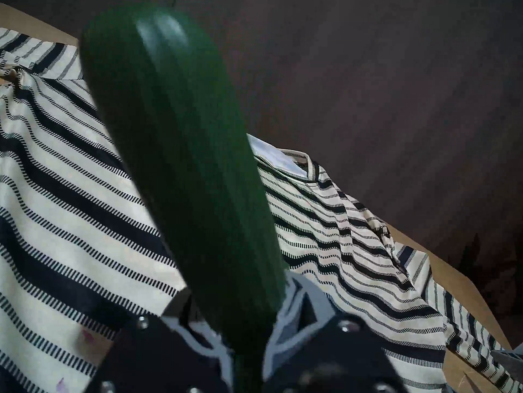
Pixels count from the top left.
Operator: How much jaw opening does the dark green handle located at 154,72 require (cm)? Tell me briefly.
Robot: About 3.1 centimetres.
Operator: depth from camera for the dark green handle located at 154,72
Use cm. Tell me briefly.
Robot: I'd estimate 5.4 centimetres.
